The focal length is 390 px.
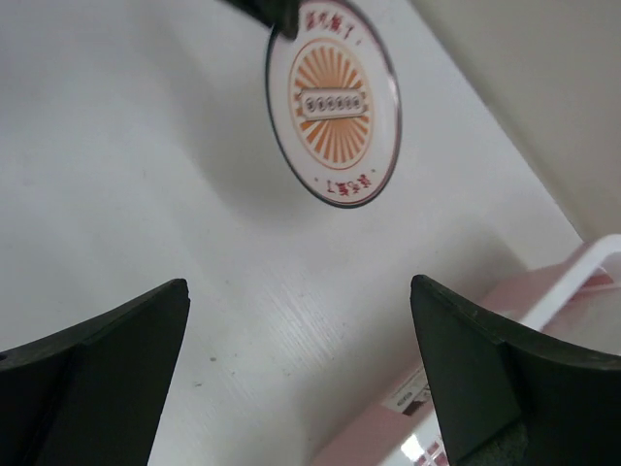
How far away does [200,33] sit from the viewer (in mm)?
450

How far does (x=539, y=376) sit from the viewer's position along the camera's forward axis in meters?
0.064

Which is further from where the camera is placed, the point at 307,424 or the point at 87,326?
the point at 307,424

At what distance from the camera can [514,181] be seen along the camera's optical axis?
0.528 metres

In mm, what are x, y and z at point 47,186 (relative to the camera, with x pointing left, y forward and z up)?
(262, 374, 48)

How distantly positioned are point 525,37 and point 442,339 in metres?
0.491

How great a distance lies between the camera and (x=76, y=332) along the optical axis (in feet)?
0.306

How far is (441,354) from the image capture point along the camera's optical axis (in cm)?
11.3

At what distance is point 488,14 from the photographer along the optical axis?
1.564 ft

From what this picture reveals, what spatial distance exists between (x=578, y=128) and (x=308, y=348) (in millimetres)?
424

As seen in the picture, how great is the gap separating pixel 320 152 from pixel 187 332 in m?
0.219

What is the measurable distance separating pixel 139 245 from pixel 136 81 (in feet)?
0.602

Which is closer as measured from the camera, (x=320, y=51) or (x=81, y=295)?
(x=320, y=51)

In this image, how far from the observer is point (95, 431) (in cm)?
8.6

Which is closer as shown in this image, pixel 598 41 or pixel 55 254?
pixel 55 254

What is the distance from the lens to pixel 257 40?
46.9cm

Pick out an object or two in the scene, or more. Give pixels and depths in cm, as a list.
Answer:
- plate (333, 107): 33.1 cm

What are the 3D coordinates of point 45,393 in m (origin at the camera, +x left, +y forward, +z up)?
(0.050, 0.071, -0.029)
